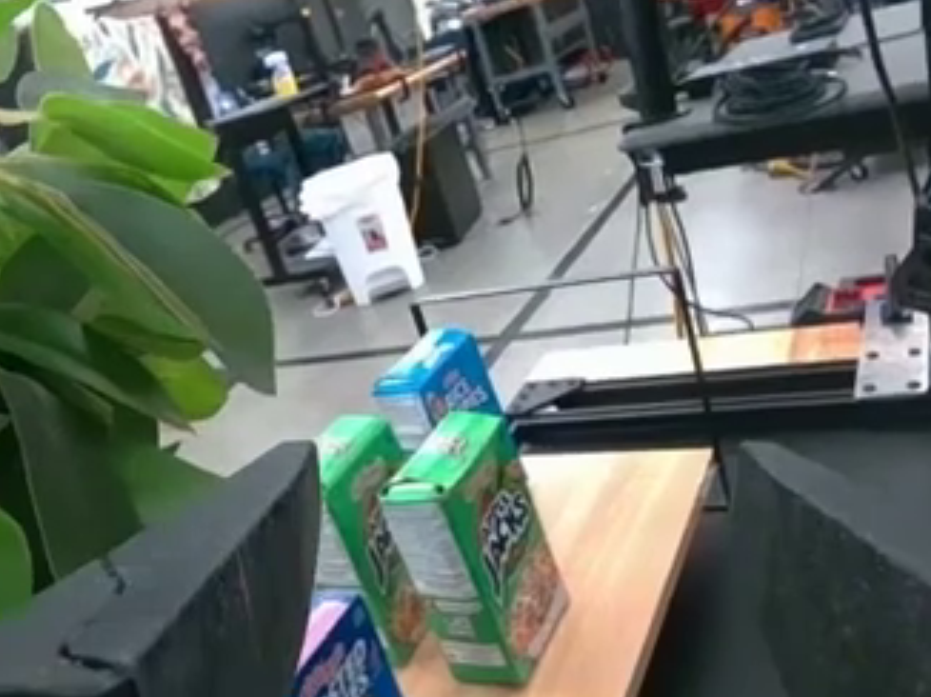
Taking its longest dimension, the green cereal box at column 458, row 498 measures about 136 millimetres.
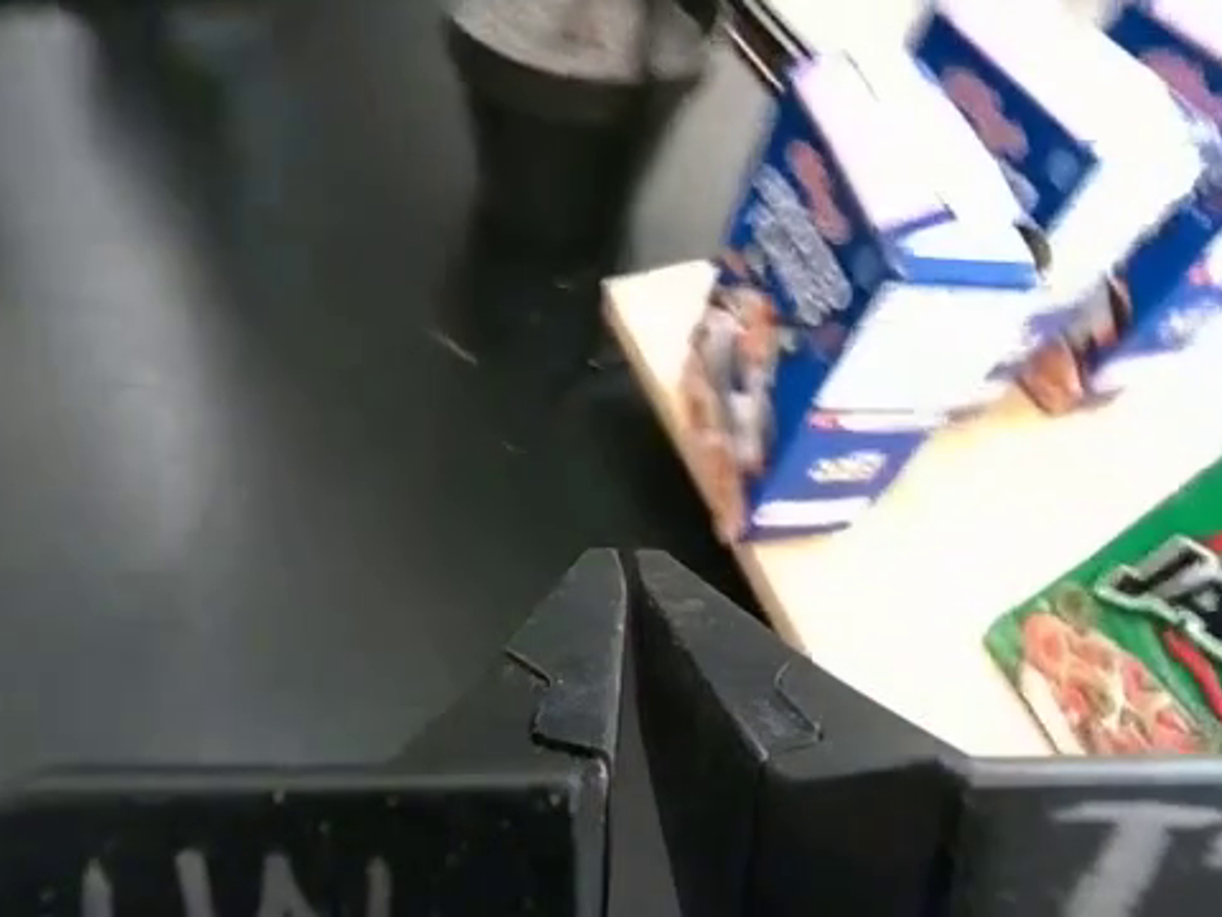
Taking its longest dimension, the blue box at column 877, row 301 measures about 127 millimetres.
